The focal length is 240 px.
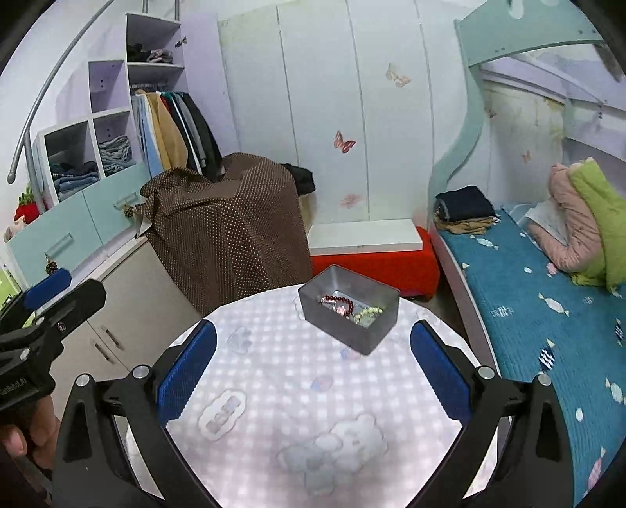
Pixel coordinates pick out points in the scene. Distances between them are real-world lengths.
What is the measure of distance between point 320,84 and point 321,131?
0.28 m

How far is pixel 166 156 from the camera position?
0.91 metres

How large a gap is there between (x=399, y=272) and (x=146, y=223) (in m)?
1.23

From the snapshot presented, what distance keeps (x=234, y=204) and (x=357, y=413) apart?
0.67 meters

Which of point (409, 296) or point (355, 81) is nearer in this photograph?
point (355, 81)

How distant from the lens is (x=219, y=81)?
1068 mm

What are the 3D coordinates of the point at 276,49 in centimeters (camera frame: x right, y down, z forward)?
(-20.4, -115.4, 98.5)

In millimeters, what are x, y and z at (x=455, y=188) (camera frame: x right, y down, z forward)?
(857, -394, 1234)

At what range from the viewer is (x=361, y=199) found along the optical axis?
1.41m

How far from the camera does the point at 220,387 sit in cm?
32.1

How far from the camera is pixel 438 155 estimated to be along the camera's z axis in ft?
3.86

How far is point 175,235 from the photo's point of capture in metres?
0.83

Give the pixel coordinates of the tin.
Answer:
(354, 313)

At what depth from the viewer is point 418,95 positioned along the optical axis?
101.5 centimetres

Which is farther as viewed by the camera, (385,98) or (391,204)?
(391,204)

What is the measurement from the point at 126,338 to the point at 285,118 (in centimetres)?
133.5

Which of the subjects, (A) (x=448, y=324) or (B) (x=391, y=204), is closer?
(A) (x=448, y=324)

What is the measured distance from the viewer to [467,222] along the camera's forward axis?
1.05 meters
